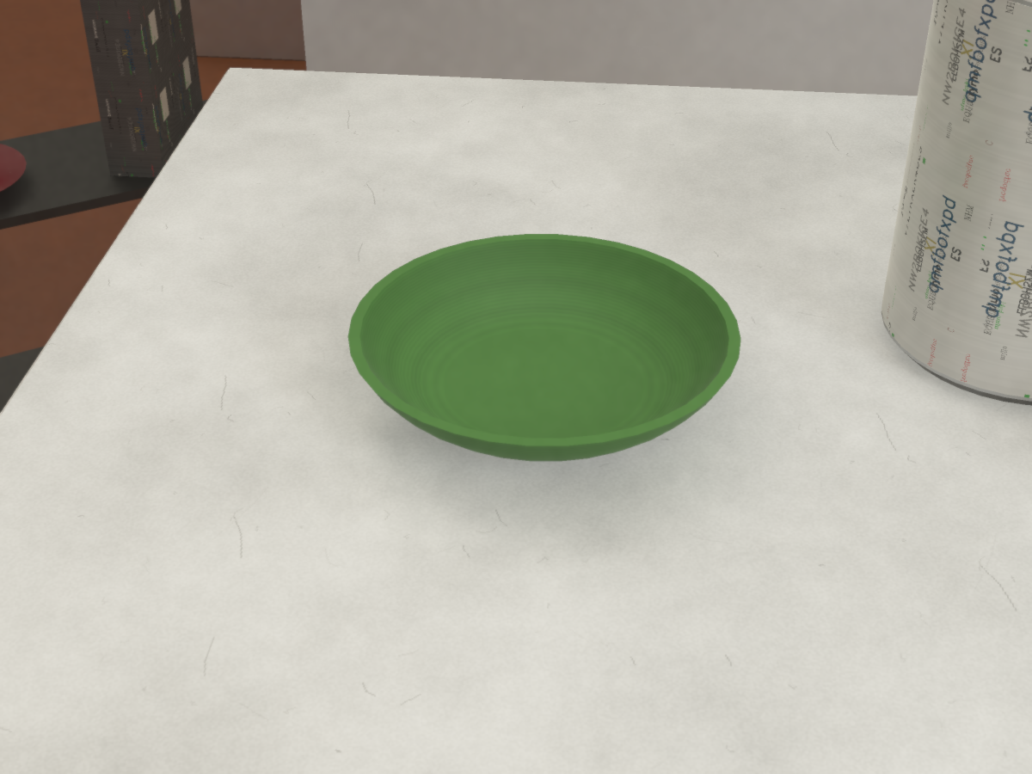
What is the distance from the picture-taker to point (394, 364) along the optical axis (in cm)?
37.6

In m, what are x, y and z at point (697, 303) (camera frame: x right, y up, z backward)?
(0.048, 0.022, -0.388)

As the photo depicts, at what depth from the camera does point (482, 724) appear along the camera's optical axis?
0.951 ft

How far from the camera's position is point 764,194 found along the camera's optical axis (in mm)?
477

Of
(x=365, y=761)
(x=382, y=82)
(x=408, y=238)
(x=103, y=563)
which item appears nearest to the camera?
(x=365, y=761)

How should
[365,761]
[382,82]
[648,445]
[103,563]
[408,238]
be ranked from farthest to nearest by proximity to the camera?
[382,82]
[408,238]
[648,445]
[103,563]
[365,761]

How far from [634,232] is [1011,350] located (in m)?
0.130

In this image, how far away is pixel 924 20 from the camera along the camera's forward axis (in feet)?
2.276

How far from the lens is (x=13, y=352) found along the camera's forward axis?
1898mm

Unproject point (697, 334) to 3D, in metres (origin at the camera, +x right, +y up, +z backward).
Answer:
(0.048, 0.014, -0.383)

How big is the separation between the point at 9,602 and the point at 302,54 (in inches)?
97.57

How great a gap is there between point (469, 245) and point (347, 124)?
0.135 meters

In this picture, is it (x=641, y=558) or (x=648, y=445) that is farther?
(x=648, y=445)

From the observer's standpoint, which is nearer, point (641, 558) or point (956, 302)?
point (641, 558)

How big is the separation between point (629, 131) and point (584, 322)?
136 mm

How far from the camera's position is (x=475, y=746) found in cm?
28.5

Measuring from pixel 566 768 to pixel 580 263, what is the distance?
168 millimetres

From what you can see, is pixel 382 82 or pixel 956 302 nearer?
pixel 956 302

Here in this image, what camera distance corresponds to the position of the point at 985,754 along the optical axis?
28.4cm

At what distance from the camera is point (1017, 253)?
1.161 ft

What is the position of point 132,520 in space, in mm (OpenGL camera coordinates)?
(-90, -31, -341)

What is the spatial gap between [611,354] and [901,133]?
185 mm

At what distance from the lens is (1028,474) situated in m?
0.356
